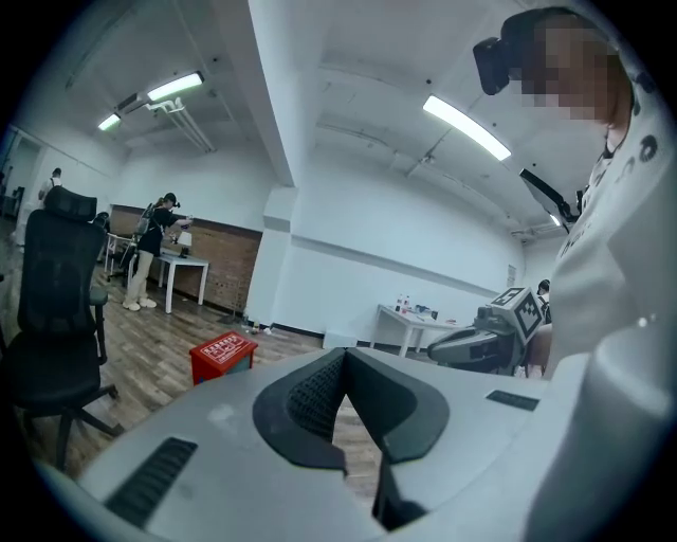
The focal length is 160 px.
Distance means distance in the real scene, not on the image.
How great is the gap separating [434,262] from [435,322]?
4.034ft

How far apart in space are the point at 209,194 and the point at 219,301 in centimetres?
187.7

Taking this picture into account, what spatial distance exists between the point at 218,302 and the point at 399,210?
3.42m

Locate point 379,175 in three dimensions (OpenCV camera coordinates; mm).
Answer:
(629, -1654, 2497)

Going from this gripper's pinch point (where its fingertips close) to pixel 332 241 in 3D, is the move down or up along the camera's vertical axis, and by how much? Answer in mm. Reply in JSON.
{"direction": "up", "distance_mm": 494}

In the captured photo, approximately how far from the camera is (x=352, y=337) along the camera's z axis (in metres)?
2.13

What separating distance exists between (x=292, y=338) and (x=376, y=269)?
1.66 metres

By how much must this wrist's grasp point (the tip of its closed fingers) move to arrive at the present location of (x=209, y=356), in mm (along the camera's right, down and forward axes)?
(-614, 336, 449)

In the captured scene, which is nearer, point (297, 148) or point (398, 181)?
point (297, 148)

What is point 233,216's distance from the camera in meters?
2.25

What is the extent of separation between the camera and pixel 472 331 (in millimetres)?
227

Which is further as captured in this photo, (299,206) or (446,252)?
(446,252)

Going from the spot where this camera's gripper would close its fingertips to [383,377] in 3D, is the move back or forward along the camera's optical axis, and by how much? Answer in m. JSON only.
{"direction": "back", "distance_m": 0.041}

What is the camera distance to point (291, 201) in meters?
2.12

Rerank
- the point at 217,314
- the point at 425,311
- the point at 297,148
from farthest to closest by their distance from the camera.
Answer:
1. the point at 425,311
2. the point at 217,314
3. the point at 297,148

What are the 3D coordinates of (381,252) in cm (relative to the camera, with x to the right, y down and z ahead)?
(60.9, -29.2, 248.1)

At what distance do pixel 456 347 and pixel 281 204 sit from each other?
241.3cm

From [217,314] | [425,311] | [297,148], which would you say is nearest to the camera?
[297,148]

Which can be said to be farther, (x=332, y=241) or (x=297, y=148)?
(x=332, y=241)

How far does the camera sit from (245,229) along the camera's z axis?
2.29 meters

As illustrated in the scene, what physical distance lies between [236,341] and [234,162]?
306.7 cm

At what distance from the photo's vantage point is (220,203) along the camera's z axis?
2.22 m

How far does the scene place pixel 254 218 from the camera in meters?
2.29

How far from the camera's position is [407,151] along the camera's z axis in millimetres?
2074

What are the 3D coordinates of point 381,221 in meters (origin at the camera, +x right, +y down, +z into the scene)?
(0.621, -0.793, 2.486)

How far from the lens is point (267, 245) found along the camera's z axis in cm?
222.1

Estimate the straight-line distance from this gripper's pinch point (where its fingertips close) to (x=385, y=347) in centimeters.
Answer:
278.0
